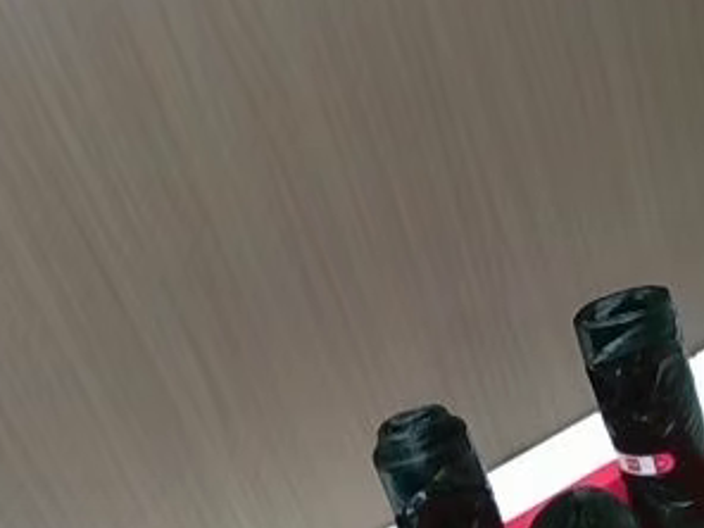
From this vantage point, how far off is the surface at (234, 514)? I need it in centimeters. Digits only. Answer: 58.5
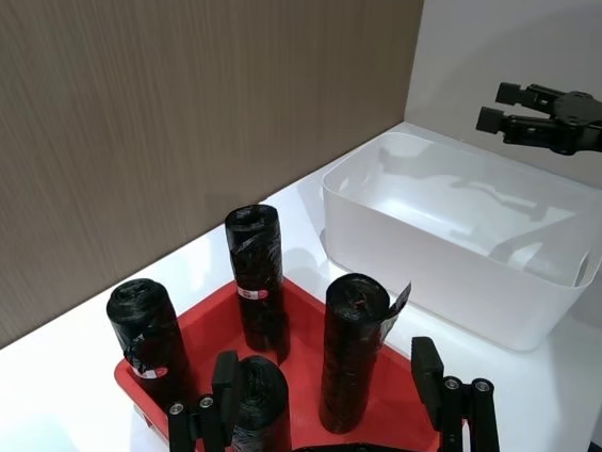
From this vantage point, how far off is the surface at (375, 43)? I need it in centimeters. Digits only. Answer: 71.3
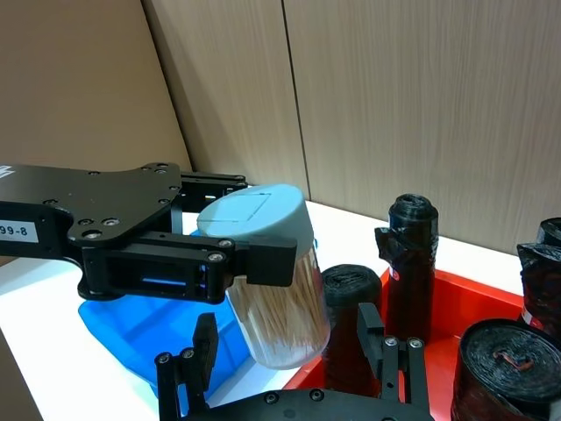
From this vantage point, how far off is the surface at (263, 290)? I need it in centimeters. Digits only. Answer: 14.9
